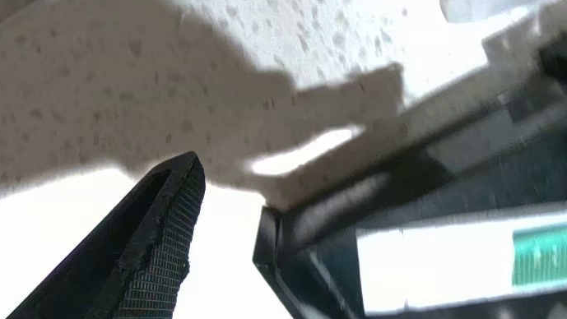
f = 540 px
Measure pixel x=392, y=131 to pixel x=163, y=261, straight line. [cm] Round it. Looks like 13 cm.
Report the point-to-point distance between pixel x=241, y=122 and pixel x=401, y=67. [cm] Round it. Estimated: 6 cm.
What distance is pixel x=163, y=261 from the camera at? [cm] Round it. That's 11 cm.
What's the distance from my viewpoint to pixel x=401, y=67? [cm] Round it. Around 20 cm.
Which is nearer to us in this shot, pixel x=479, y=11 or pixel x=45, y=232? That would be pixel x=479, y=11.
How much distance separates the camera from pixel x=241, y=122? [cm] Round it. I'd estimate 21 cm.
